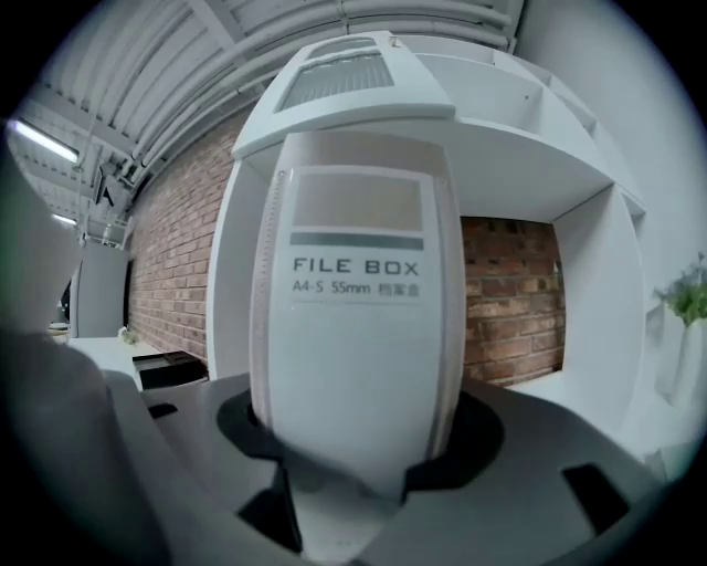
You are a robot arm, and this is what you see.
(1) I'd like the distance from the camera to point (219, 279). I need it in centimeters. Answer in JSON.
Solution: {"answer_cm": 16.4}
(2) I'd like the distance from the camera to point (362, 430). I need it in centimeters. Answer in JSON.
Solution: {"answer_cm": 4.8}
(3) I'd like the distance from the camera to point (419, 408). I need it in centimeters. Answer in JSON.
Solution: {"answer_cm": 4.9}
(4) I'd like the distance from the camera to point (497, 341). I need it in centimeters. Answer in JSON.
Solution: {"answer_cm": 36.0}
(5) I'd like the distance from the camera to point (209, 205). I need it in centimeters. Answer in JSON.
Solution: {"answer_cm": 60.9}
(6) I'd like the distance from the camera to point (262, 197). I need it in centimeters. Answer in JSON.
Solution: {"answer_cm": 23.4}
